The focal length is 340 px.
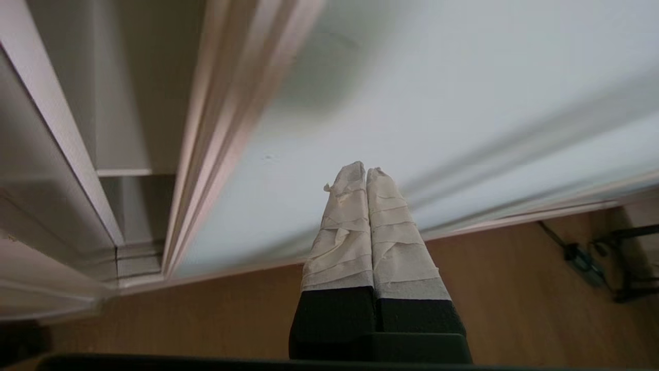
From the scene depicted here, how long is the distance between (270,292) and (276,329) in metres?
0.099

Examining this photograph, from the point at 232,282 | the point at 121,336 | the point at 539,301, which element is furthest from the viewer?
the point at 539,301

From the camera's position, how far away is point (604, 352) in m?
1.478

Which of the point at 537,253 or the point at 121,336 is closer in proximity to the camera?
the point at 121,336

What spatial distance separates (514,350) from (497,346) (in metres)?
0.092

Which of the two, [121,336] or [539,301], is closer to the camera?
[121,336]

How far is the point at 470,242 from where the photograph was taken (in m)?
1.421

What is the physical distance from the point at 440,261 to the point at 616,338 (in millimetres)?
964

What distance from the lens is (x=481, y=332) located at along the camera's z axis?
1287mm

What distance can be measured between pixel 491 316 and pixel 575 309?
0.533m

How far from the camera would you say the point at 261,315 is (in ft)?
3.040

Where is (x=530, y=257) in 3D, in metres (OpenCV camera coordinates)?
(0.944, 0.317, 1.575)

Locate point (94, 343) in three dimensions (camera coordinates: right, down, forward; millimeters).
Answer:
(-526, 342, 745)

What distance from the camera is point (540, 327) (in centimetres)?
143.1

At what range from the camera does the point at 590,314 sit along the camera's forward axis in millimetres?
1562

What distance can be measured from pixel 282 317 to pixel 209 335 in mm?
198

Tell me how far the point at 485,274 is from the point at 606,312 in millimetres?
698

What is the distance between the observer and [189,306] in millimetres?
855

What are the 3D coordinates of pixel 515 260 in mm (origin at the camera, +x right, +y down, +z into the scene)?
(856, 322, 1541)

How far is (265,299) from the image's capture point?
0.949m

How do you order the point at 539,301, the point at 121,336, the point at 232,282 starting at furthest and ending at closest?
the point at 539,301, the point at 232,282, the point at 121,336

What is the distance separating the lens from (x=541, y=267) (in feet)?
5.175
